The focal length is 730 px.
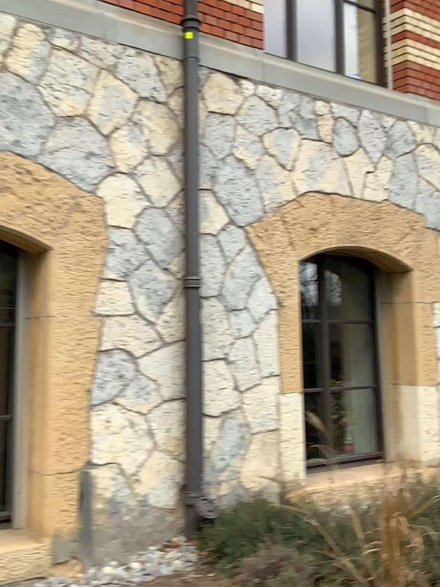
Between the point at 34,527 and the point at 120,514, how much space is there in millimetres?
498

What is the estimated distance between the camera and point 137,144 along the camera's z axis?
4.59 metres

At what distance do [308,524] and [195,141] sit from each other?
8.04ft

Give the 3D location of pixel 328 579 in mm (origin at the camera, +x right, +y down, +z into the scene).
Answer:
(536, 1412, 3757)

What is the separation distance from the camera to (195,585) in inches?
153

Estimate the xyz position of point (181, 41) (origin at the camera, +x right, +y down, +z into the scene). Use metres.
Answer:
(-0.26, -1.69, 4.78)

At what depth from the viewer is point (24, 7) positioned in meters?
4.15

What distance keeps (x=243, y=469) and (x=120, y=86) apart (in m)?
2.67

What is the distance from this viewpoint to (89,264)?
432 cm

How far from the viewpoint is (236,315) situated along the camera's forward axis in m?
5.03

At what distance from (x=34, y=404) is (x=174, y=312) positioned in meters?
1.05

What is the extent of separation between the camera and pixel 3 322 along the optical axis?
4308mm

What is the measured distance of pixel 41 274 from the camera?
423 cm

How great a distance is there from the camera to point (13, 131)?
4069 millimetres

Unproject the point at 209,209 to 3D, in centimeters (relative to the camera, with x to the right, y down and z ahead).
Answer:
(-7, -57, 488)

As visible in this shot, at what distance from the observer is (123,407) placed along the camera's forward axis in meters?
4.43
